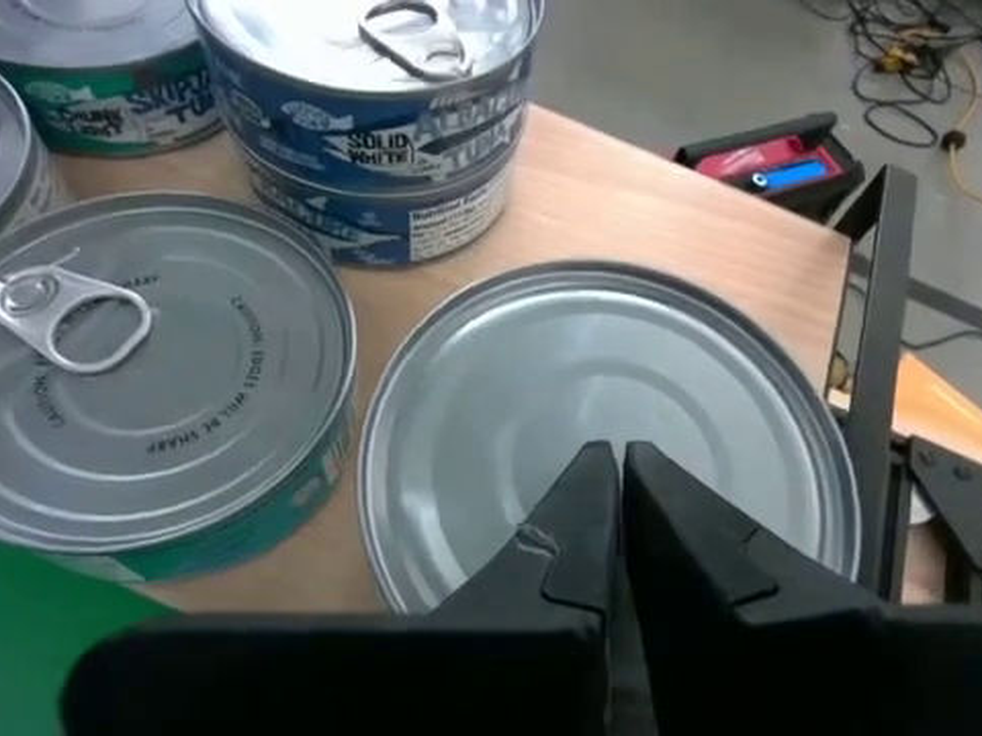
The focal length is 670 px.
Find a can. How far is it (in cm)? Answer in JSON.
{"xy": [369, 119], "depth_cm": 14.7}
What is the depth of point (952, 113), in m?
2.028
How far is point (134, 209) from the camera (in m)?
0.154
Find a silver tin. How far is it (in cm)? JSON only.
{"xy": [399, 227], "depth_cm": 17.9}
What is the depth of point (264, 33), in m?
0.145
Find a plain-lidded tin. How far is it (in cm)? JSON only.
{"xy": [131, 450], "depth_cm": 12.6}
